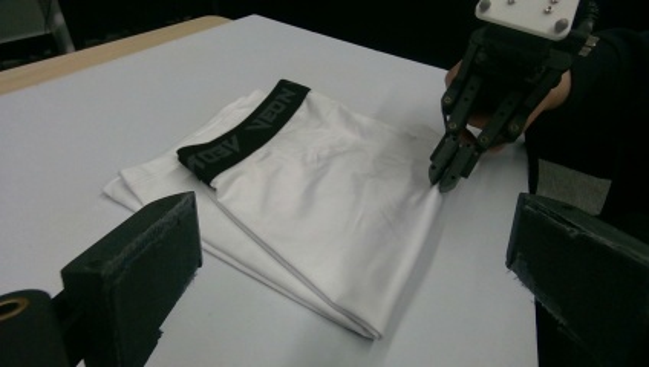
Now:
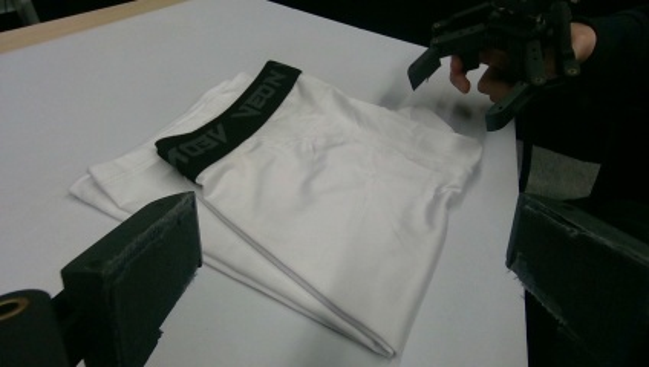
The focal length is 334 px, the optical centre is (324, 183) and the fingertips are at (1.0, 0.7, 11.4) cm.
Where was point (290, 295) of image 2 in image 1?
[289, 288]
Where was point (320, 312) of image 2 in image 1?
[315, 302]
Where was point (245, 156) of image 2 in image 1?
[256, 164]
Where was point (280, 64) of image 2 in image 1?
[291, 83]
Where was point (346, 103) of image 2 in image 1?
[351, 118]
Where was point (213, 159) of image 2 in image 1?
[227, 166]
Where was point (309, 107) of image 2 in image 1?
[316, 122]
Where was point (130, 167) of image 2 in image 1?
[155, 171]
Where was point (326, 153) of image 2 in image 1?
[329, 163]
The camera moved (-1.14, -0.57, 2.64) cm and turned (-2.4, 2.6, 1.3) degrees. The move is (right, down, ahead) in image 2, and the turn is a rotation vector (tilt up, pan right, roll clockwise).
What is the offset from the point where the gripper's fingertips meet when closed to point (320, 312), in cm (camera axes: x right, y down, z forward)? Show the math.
Same point in image 1: (315, 302)
Lens distortion: small
Corrected for the turn = (315, 302) rotated by (2.4, -2.6, -1.3) degrees = (303, 287)
Parallax in y = 287 - 312 = -25 px
Pixels from centre = 287 - 183 = 104 px
Depth = (focal length * move down - pixels from centre * move ahead) / parallax = (334 * (-0.57) - 104 * 2.64) / (-25) = (-190.38 - 274.56) / (-25) = -464.94 / (-25) = 18.6 cm
Right of the camera = (x - centre x) * depth / focal length = (320 - 324) * 18.6 / 334 = -0.2 cm
Down from the camera = (y - centre y) * depth / focal length = (312 - 183) * 18.6 / 334 = 7.2 cm
From the fingertips = (right, down, depth) - fingertips = (-0.2, 7.2, 18.6) - (1.0, 0.7, 11.4) = (-1.2, 6.5, 7.2) cm
Between the fingers? no
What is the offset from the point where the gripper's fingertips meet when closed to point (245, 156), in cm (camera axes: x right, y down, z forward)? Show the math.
Same point in image 1: (256, 164)
Lens distortion: small
Corrected for the turn = (256, 164) rotated by (2.4, -2.6, -1.3) degrees = (239, 151)
Parallax in x = 239 - 245 = -6 px, too small to triangulate
Depth ≈ 26.0 cm
Right of the camera = (x - centre x) * depth / focal length = (245 - 324) * 26.0 / 334 = -6.1 cm
Down from the camera = (y - centre y) * depth / focal length = (156 - 183) * 26.0 / 334 = -2.1 cm
From the fingertips = (right, down, depth) - fingertips = (-6.1, -2.1, 26.0) - (1.0, 0.7, 11.4) = (-7.1, -2.8, 14.6) cm
Between the fingers? no
